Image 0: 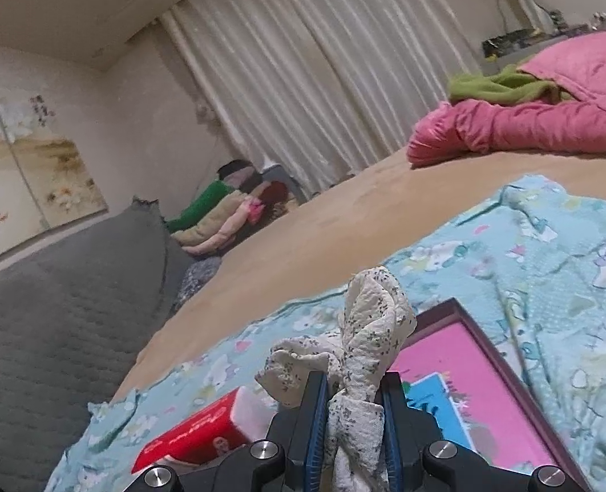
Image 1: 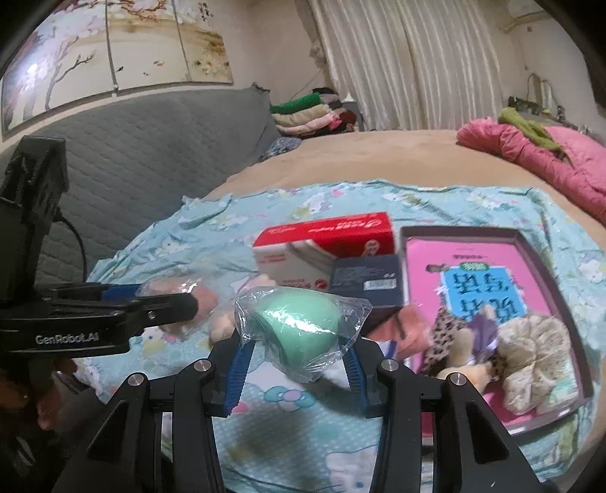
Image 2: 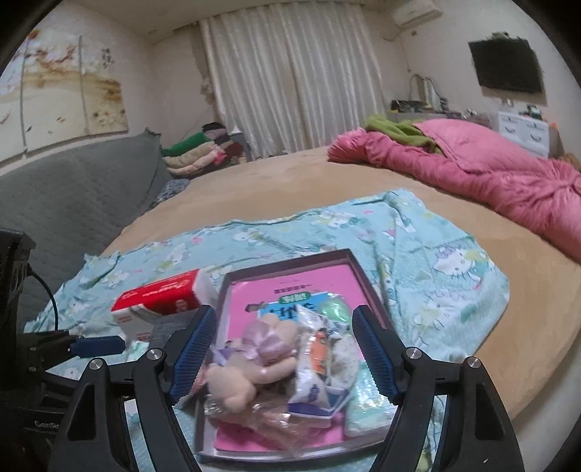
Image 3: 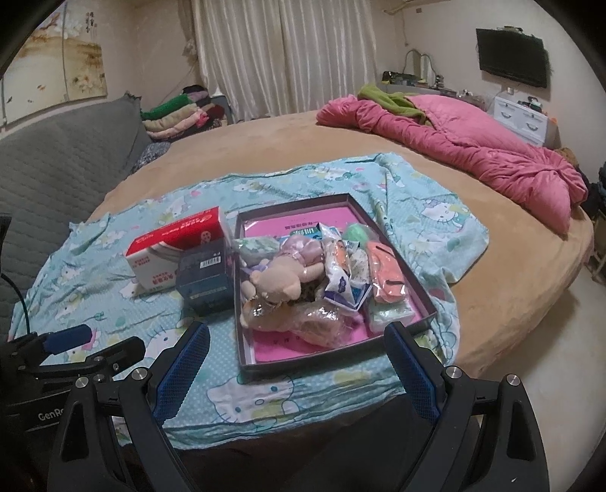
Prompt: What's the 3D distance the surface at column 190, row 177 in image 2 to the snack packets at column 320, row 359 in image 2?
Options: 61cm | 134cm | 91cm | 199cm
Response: 199cm

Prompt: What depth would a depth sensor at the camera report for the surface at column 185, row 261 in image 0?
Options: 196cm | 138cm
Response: 196cm

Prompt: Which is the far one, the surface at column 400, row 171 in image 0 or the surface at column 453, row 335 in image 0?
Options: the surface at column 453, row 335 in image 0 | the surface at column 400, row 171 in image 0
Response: the surface at column 400, row 171 in image 0

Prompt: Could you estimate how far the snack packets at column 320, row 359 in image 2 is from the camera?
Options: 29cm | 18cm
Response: 18cm

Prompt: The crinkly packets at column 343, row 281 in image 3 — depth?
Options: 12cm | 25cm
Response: 25cm

